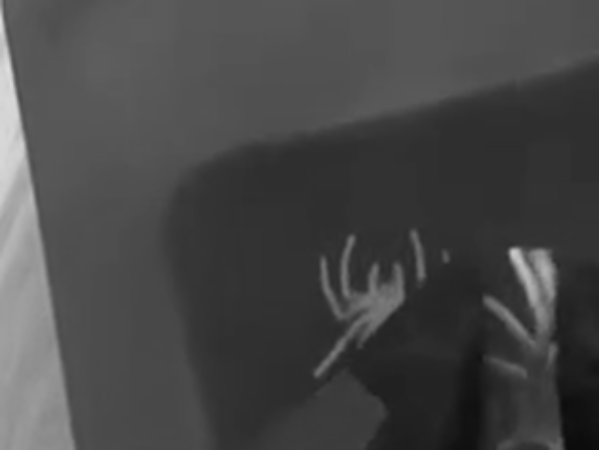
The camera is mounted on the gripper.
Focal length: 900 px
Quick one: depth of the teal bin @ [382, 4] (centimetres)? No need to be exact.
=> It's roughly 17 cm from the lens.
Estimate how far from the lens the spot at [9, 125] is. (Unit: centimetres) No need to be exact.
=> Somewhere near 20 cm.
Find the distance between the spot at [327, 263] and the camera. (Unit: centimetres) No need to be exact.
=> Approximately 18 cm.
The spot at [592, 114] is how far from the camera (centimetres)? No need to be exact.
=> Around 19 cm.
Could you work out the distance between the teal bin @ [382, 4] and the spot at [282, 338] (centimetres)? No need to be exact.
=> Roughly 7 cm in a straight line.
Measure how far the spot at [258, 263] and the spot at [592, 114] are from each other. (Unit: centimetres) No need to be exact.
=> Approximately 8 cm.
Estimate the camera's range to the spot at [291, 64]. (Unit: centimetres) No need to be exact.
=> Around 17 cm.
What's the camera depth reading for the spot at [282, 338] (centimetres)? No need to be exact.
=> Maybe 17 cm.
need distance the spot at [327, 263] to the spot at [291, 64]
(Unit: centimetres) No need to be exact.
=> Best guess: 4 cm.
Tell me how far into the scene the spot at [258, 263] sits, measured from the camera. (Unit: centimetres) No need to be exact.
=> It's roughly 18 cm from the lens.
